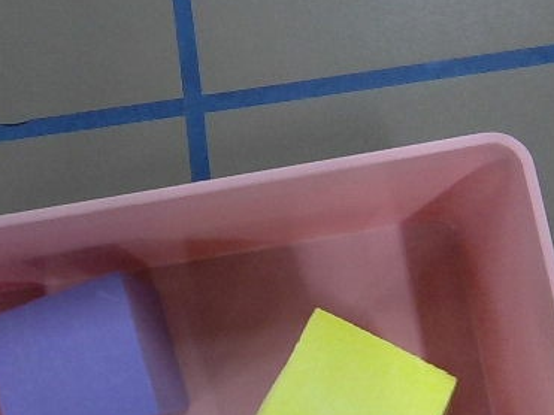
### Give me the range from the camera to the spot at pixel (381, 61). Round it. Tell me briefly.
Approximately 14 inches.

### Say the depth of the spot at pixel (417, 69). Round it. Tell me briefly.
Depth: 14 inches.

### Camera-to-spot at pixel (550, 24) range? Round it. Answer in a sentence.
I'd say 14 inches.

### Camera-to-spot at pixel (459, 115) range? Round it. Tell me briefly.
About 14 inches from the camera.

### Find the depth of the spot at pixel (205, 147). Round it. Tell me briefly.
Close to 14 inches.

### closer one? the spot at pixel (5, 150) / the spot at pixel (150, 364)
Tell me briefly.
Looks like the spot at pixel (150, 364).

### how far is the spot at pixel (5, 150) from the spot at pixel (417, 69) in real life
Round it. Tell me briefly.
Around 9 inches.

